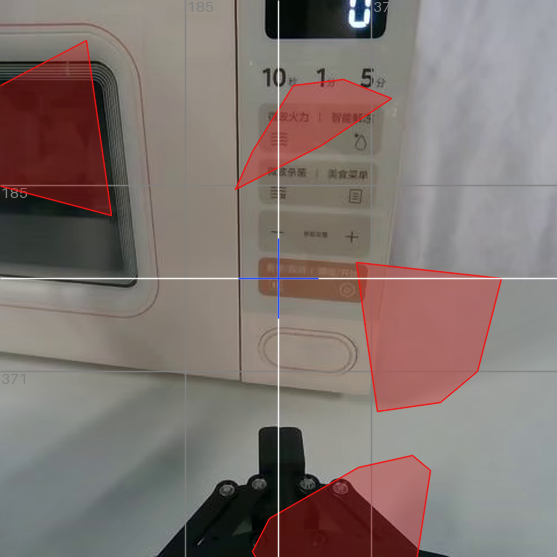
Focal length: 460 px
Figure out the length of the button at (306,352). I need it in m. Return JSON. {"value_m": 0.057}
